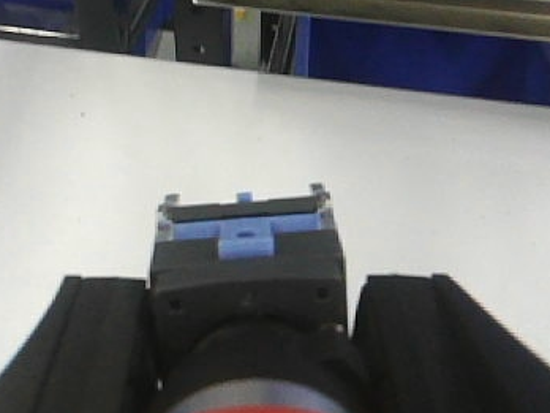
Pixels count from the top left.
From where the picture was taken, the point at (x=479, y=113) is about 61.1 cm away.
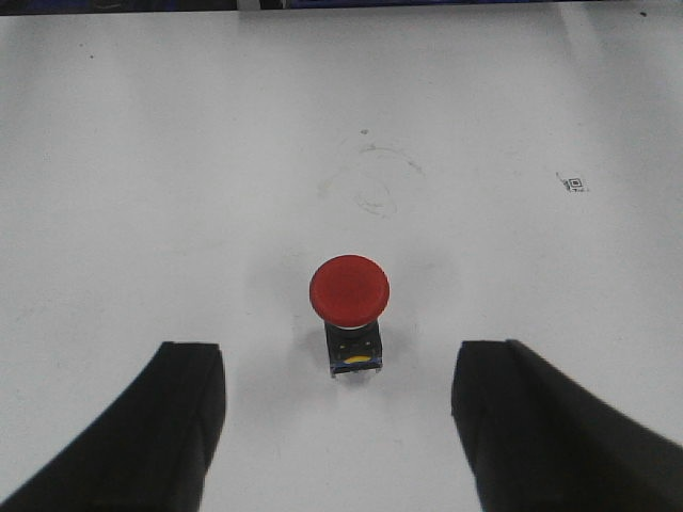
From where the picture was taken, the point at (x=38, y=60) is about 46.6 cm away.
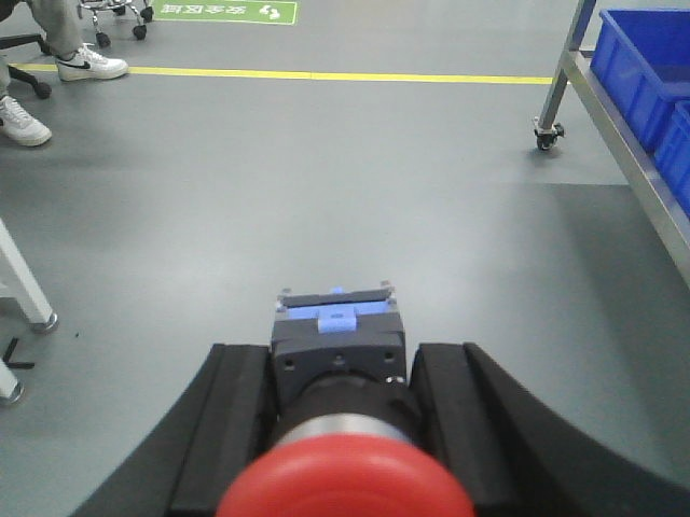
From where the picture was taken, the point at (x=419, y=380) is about 10.9 cm away.
